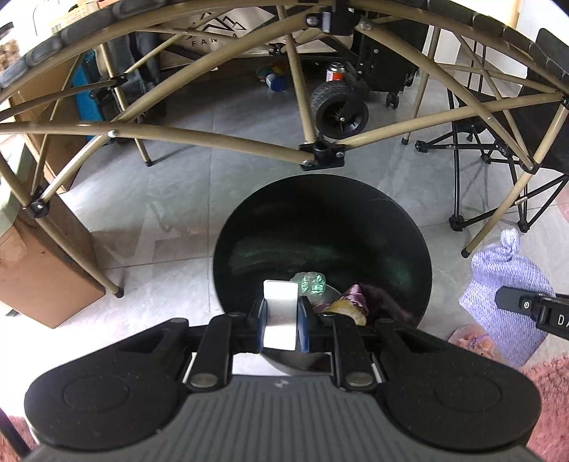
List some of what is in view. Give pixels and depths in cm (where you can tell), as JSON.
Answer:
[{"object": "crumpled clear-green wrapper", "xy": [312, 283]}, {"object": "pink fluffy rug", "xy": [548, 391]}, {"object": "cart wheel", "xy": [340, 114], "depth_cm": 68.7}, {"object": "round black trash bin", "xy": [320, 227], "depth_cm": 38.2}, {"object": "cloth", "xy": [505, 281], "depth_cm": 15.2}]

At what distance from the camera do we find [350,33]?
0.153 m

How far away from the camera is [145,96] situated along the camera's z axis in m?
0.188

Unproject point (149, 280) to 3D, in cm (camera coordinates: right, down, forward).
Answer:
(-29.4, 9.4, 52.6)

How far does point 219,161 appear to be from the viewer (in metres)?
0.722

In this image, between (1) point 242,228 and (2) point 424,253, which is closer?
(2) point 424,253

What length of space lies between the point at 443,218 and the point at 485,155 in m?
0.433

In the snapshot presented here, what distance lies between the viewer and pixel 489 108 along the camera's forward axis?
0.218m

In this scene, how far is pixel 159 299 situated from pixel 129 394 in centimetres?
51.6

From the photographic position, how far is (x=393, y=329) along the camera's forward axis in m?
0.086

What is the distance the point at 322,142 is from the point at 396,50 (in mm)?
128

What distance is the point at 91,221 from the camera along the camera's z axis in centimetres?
61.6

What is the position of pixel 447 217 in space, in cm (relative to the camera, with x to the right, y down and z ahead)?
(43.8, -5.4, 61.2)

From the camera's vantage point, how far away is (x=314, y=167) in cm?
27.4

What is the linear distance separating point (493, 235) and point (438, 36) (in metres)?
0.562

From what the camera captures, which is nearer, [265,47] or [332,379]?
[332,379]

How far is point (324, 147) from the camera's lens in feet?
0.882

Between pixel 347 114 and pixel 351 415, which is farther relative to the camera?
pixel 347 114
